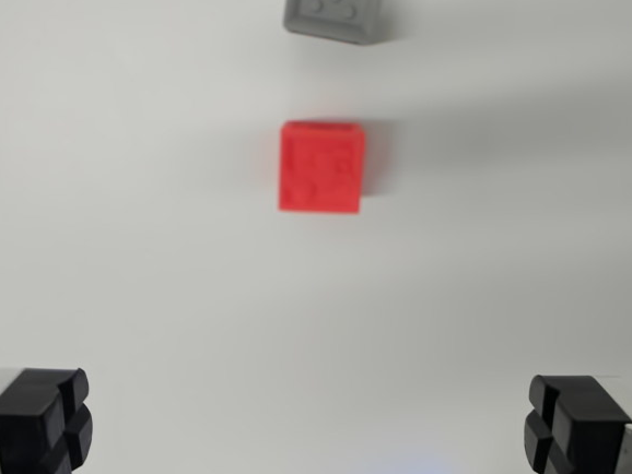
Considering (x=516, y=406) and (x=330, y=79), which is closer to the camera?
(x=330, y=79)

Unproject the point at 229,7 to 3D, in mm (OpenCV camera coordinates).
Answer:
(-59, -156, 380)

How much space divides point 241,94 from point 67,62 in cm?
12.2

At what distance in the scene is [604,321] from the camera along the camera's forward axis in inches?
17.44

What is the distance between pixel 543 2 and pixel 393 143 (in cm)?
13.6

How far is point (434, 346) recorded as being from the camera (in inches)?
17.77

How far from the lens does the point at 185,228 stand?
1.395ft

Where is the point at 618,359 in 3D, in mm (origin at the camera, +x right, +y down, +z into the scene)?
(247, 100, 453)

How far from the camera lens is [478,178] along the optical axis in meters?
0.411

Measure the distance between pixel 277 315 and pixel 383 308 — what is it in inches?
3.36

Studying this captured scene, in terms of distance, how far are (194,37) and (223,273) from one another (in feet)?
0.571

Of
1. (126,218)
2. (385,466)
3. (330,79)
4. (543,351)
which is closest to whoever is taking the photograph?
(330,79)

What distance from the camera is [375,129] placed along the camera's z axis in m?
0.402

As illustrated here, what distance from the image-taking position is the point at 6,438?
0.089 meters

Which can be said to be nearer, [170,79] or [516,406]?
[170,79]

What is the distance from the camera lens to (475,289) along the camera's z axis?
436 millimetres

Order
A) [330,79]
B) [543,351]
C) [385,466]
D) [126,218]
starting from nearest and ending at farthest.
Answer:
1. [330,79]
2. [126,218]
3. [543,351]
4. [385,466]

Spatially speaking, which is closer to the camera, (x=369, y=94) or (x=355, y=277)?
(x=369, y=94)

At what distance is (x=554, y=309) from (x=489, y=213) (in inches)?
3.87

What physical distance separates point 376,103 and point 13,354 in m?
0.353

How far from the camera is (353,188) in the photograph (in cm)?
35.9

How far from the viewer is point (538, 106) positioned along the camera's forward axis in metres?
0.396

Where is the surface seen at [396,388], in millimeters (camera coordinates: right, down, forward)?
(67, 127, 463)
